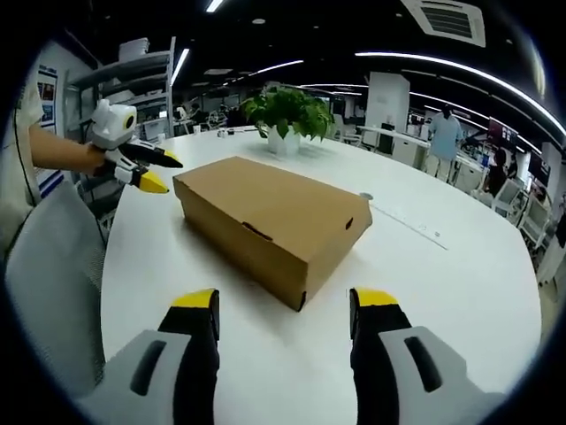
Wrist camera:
Estimate the distance from the camera to pixel x=131, y=188. Answer in centimeters. 47.5 centimetres, roughly.
Say the depth of pixel x=370, y=104. Answer in centimeters. It's roughly 458.0 centimetres from the lens.
Check: pixel x=355, y=105 nearer than 1000 centimetres to camera? yes
